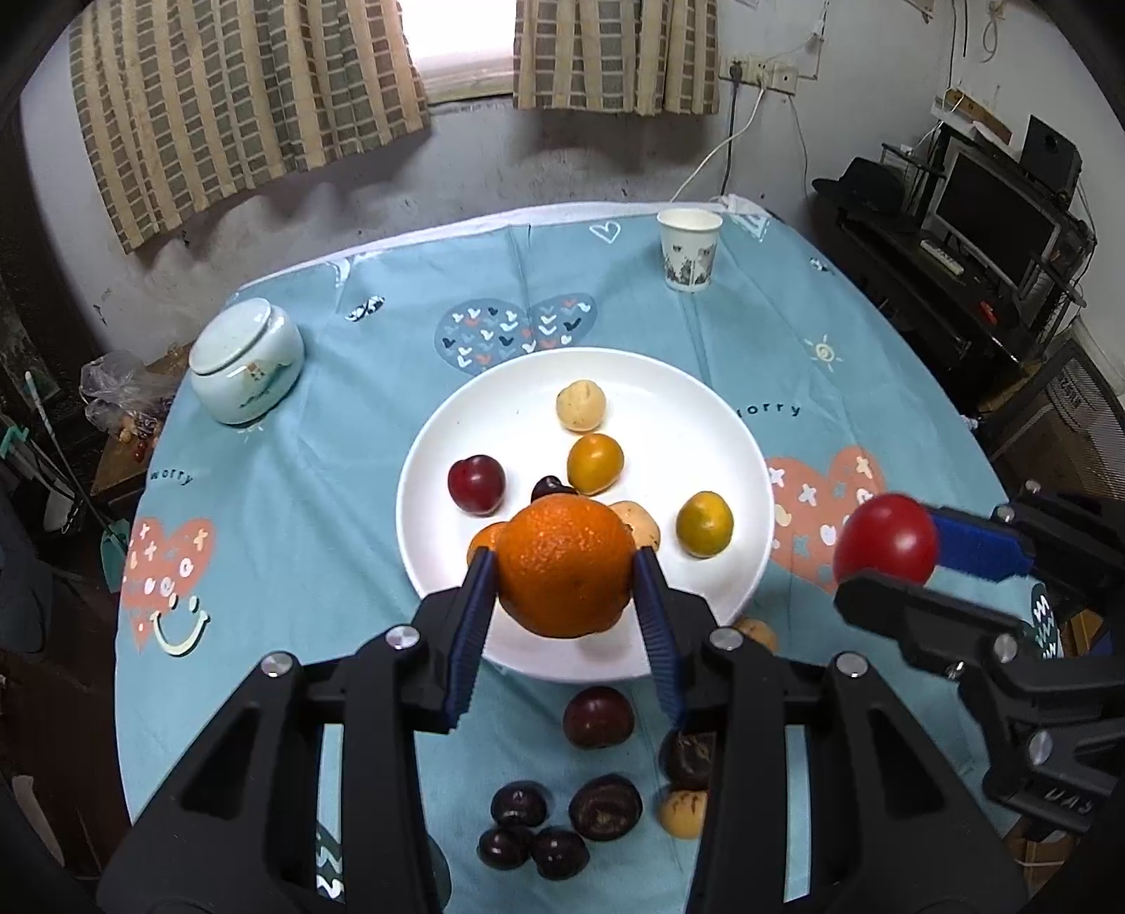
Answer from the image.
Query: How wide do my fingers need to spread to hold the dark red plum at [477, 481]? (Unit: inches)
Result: 1.5 in.
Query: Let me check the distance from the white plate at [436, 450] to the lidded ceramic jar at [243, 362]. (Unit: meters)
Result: 0.223 m.
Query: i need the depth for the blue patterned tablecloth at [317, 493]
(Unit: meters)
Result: 0.307 m.
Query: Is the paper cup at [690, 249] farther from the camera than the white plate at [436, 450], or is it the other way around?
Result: The paper cup.
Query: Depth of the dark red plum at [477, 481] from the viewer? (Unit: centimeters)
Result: 27.5 cm.
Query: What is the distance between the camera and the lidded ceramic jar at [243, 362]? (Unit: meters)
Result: 0.319 m.
